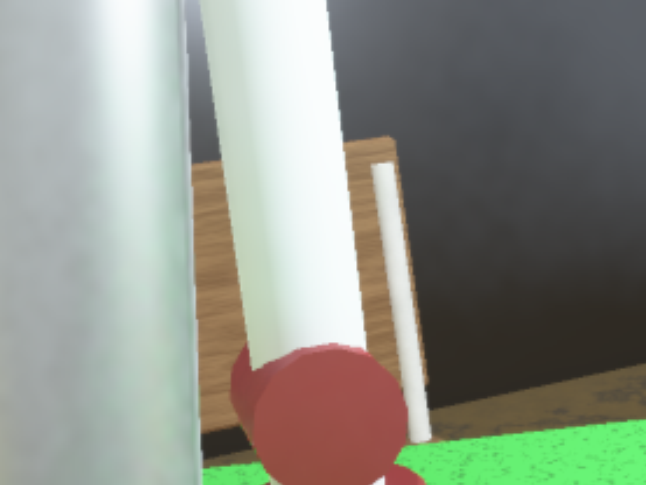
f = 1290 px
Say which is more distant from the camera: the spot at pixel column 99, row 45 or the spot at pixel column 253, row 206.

spot at pixel column 253, row 206

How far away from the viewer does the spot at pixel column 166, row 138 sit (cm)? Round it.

32

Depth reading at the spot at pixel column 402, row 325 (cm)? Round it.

163

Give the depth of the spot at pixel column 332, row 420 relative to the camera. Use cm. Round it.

71

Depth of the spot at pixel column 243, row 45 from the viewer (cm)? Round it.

69

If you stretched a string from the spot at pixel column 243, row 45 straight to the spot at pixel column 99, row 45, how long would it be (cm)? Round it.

39

